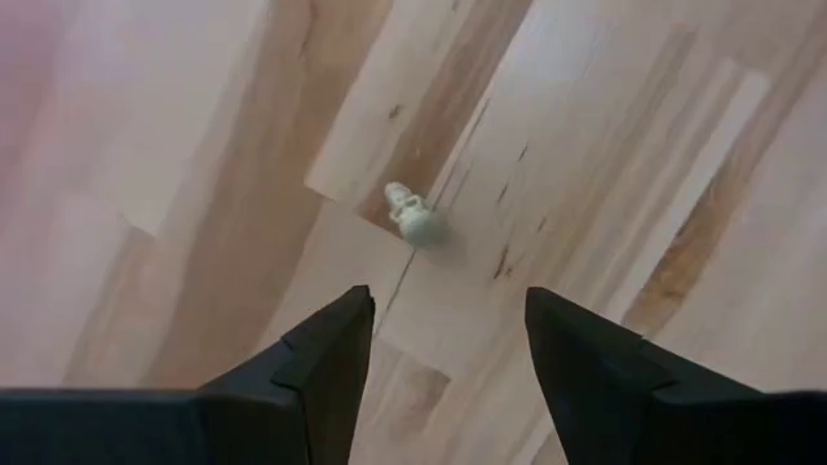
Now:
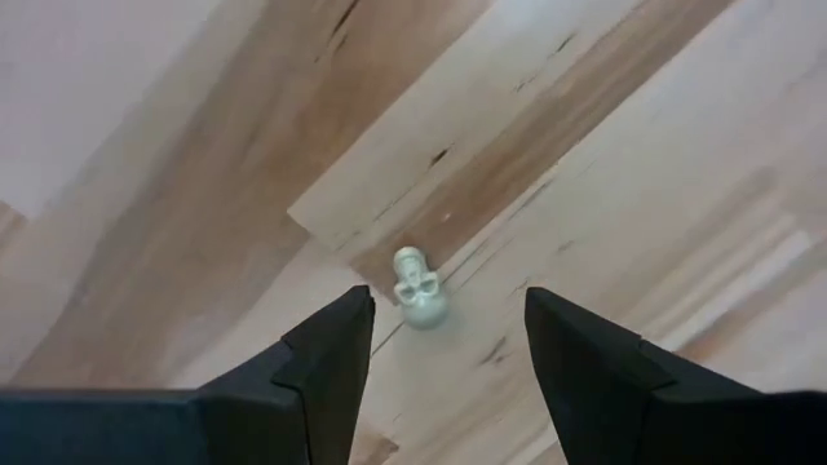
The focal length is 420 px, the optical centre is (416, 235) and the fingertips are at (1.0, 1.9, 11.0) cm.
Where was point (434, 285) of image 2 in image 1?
[417, 202]
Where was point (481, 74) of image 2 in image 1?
[404, 47]
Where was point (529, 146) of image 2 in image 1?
[459, 83]
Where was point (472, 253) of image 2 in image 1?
[447, 176]
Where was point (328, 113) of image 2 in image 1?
[311, 111]
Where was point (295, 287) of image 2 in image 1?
[323, 240]
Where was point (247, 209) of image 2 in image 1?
[278, 191]
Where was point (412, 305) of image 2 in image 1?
[402, 220]
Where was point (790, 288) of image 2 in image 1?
[775, 130]
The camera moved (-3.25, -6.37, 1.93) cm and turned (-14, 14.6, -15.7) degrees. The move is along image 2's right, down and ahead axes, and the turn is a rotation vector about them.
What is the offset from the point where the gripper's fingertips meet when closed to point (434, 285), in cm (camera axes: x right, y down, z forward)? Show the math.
Match in image 1: (417, 202)
Lens distortion: small
With the camera's turn undone = (417, 202) rotated by (14, -14.6, 15.7) degrees = (330, 79)
Shift in y = 79 − 285 = -206 px
Pixels from centre = 79 − 235 = -156 px
Depth = (focal length × move down − pixels from centre × move ahead) ÷ shift = (420 × (-6.37) − (-156) × 1.93) ÷ (-206) = (-2675.4 − (-301.08)) ÷ (-206) = -2374.32 ÷ (-206) = 11.5 cm
Right of the camera = (x − centre x) × depth ÷ focal length = (434 − 416) × 11.5 ÷ 420 = 0.5 cm
Down from the camera = (y − centre y) × depth ÷ focal length = (285 − 235) × 11.5 ÷ 420 = 1.4 cm
Offset = (right, down, depth) − fingertips = (0.5, 1.4, 11.5) − (1.0, 1.9, 11.0) = (-0.5, -0.5, 0.5) cm
Is that point where the fingertips would close? maybe
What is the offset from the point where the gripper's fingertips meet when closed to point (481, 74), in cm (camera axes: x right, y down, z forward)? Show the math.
Match in image 1: (404, 47)
Lens distortion: small
With the camera's turn undone = (404, 47) rotated by (14, -14.6, 15.7) degrees = (362, -113)
Shift in y = -113 − 74 = -187 px
Pixels from centre = -113 − 235 = -348 px
Depth = (focal length × move down − pixels from centre × move ahead) ÷ shift = (420 × (-6.37) − (-348) × 1.93) ÷ (-187) = (-2675.4 − (-671.64)) ÷ (-187) = -2003.76 ÷ (-187) = 10.7 cm
Right of the camera = (x − centre x) × depth ÷ focal length = (481 − 416) × 10.7 ÷ 420 = 1.7 cm
Down from the camera = (y − centre y) × depth ÷ focal length = (74 − 235) × 10.7 ÷ 420 = -4.1 cm
Offset = (right, down, depth) − fingertips = (1.7, -4.1, 10.7) − (1.0, 1.9, 11.0) = (0.7, -6.0, -0.3) cm
Is that point where the fingertips would close? no
